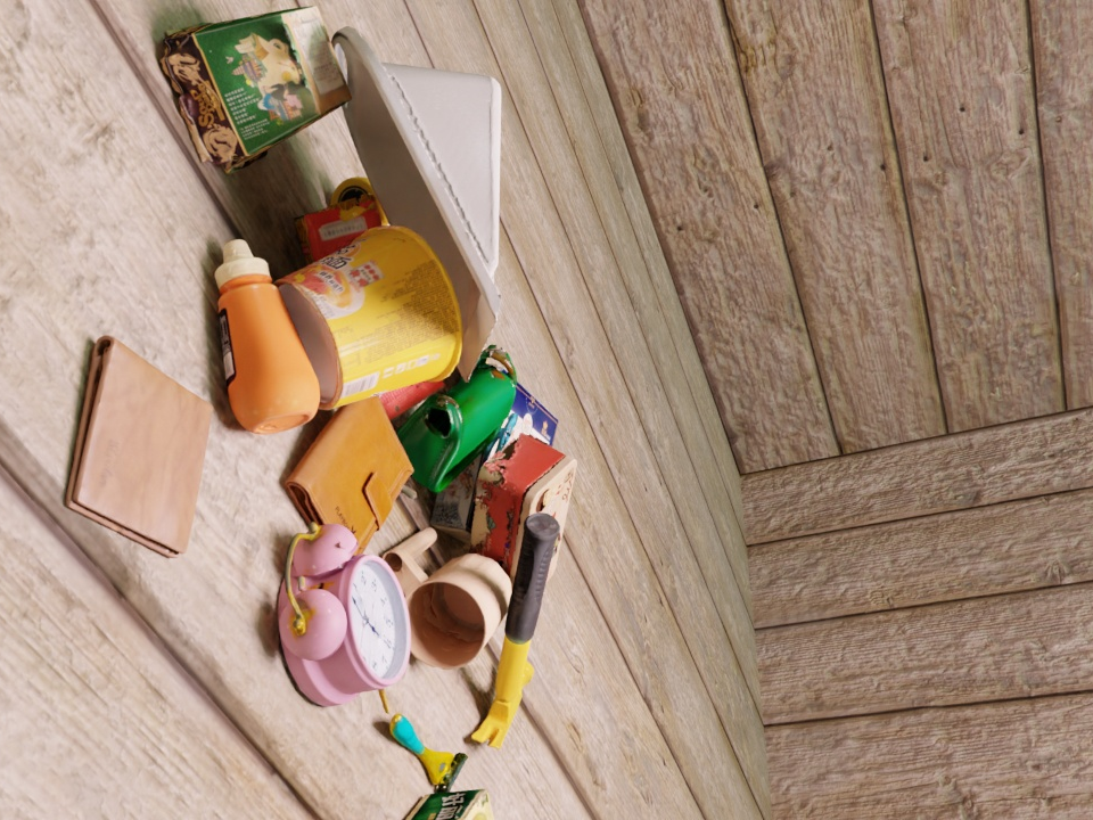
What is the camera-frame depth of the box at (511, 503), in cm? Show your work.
Edge pixels: (541, 441), (510, 577)
Real size across the line of sight ≈ 14.1 cm
Size in pixels = √((541 − 510)² + (577 − 441)²) = 139 px
Focal length ≈ 1040 px
Depth = focal length × real size / size in pixels = 1040 × 14.1 / 139 = 105.5 cm
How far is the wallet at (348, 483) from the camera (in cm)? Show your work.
Edge pixels: (383, 407), (302, 517)
Real size across the line of sight ≈ 11.6 cm
Size in pixels = √((383 − 302)² + (517 − 407)²) = 137 px
Depth = focal length × real size / size in pixels = 1040 × 11.6 / 137 = 88.1 cm
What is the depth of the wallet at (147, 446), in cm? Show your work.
Edge pixels: (104, 336), (172, 557)
Real size across the line of sight ≈ 14.6 cm
Size in pixels = √((172 − 104)² + (557 − 336)²) = 231 px
Depth = focal length × real size / size in pixels = 1040 × 14.6 / 231 = 65.7 cm
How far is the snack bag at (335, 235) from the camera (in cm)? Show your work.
Edge pixels: (332, 192), (438, 391)
Real size across the line of sight ≈ 20.9 cm
Size in pixels = √((438 − 332)² + (391 − 192)²) = 225 px
Depth = focal length × real size / size in pixels = 1040 × 20.9 / 225 = 96.6 cm
